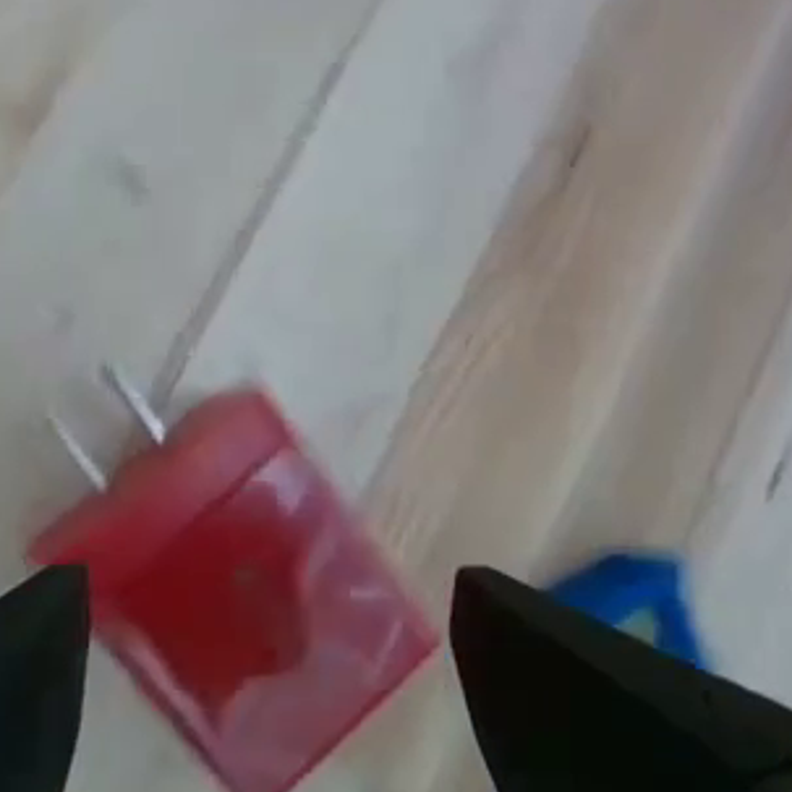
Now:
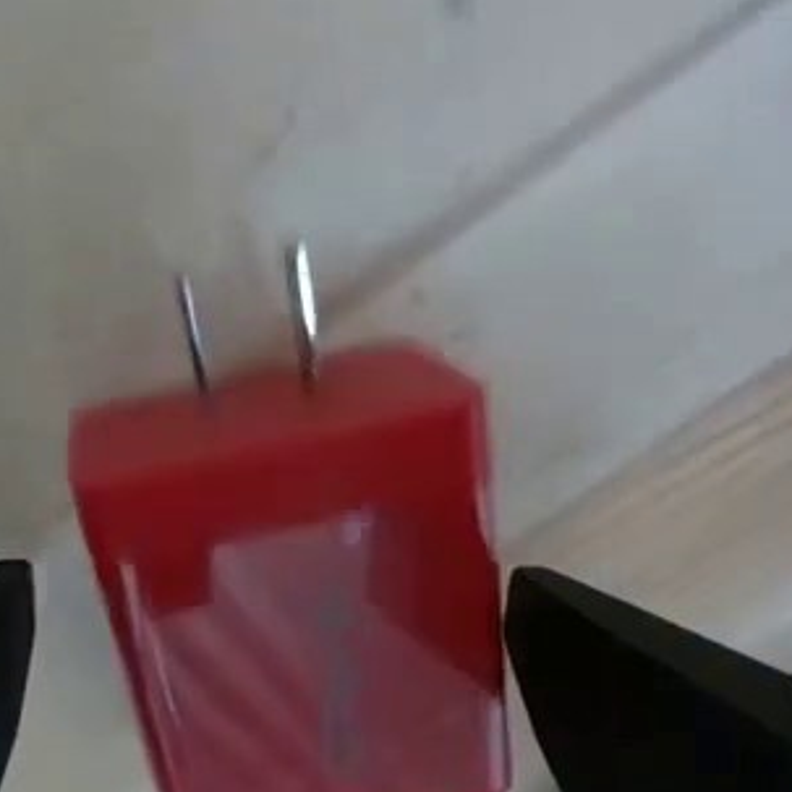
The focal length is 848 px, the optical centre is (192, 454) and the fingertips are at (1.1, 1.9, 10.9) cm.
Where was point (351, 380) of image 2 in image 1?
[187, 428]
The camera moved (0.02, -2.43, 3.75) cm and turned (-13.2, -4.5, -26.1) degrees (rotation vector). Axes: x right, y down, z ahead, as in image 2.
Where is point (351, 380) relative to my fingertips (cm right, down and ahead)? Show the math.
Match in image 1: (187, 428)
Lens distortion: small
Without the rotation = (187, 428) rotated by (13.2, 4.5, 26.1) degrees = (310, 250)
Parallax in y = 250 - 380 = -130 px
Pixels from centre = 250 - 454 = -204 px
Depth = (focal length * move down - pixels from centre * move ahead) / parallax = (848 * (-2.43) - (-204) * 3.75) / (-130) = (-2060.64 - (-765)) / (-130) = -1295.64 / (-130) = 10.0 cm
Right of the camera = (x - centre x) * depth / focal length = (351 - 192) * 10.0 / 848 = 1.9 cm
Down from the camera = (y - centre y) * depth / focal length = (380 - 454) * 10.0 / 848 = -0.9 cm
Offset = (right, down, depth) - fingertips = (1.9, -0.9, 10.0) - (1.1, 1.9, 10.9) = (0.8, -2.8, -0.9) cm
Would closing now pinch that exact spot? no
